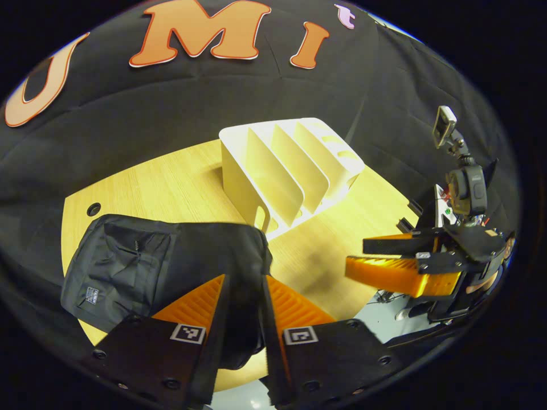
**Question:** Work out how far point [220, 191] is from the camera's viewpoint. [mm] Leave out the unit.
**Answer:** 517

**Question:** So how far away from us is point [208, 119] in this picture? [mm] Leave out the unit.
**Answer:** 547

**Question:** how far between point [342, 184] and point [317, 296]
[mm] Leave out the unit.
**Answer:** 352

